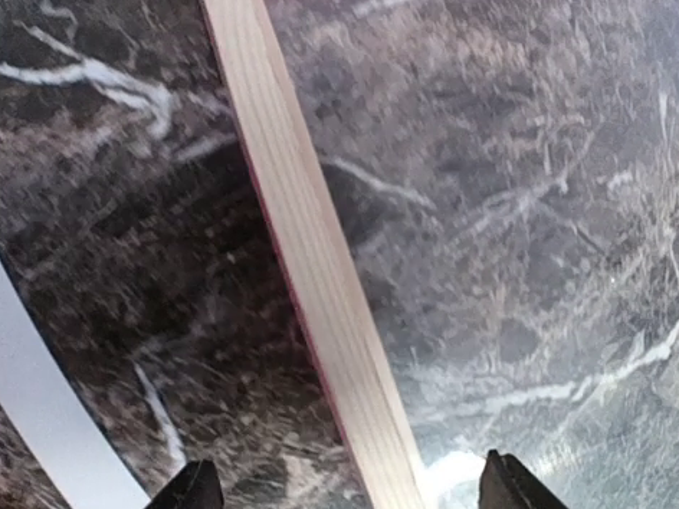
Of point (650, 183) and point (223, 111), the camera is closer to point (223, 111).
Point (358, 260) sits 16 cm from the camera.
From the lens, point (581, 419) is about 17 cm away.
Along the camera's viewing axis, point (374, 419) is 15 cm out.
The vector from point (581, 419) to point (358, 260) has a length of 11 cm.
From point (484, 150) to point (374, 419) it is 10 cm.
